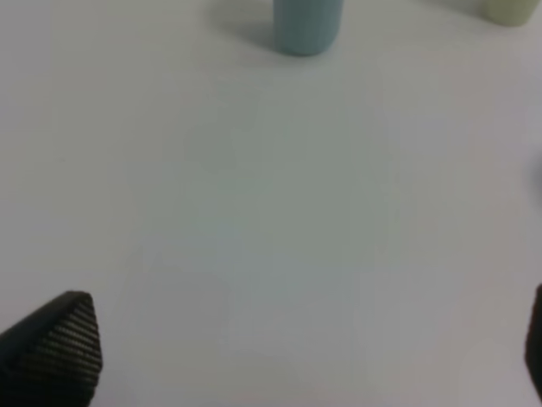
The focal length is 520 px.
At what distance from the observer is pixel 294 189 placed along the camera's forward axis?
38.6 cm

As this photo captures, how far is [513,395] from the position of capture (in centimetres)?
29.3

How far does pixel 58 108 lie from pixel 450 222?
1.068ft

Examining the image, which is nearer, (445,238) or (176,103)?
(445,238)

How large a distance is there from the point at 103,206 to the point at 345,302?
184mm

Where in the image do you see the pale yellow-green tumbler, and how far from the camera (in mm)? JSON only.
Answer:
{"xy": [513, 9], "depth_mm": 485}

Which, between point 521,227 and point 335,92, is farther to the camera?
point 335,92

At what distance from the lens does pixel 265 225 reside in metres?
0.37

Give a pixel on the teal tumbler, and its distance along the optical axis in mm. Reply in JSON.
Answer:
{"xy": [307, 22], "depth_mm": 441}

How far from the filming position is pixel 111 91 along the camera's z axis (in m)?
0.46

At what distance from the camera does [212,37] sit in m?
0.50

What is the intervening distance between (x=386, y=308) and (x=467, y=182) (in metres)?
0.12

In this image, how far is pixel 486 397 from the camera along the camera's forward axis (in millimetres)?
292

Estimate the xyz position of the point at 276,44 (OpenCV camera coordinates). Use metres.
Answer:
(0.005, -0.147, 0.488)

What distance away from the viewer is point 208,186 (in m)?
0.39

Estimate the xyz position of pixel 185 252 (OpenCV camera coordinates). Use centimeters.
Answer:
(-5.7, 3.3, 35.4)

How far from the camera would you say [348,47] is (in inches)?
19.19

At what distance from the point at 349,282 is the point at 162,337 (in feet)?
0.40
